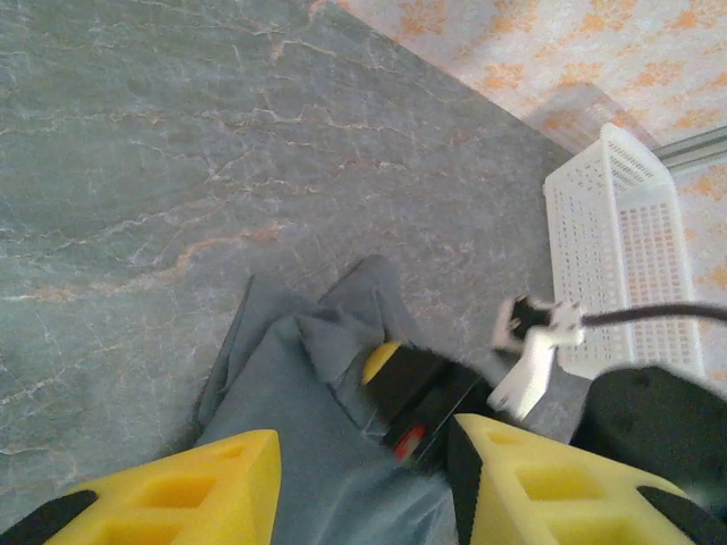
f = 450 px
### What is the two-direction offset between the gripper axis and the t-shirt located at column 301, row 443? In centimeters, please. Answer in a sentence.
The in-plane displacement from the gripper axis to the t-shirt located at column 301, row 443 amounts to 4.5 cm to the left and 18.2 cm down.

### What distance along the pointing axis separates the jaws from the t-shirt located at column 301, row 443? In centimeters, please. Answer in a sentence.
The forward distance from the fingertips along the gripper's pointing direction to the t-shirt located at column 301, row 443 is 16.9 cm.

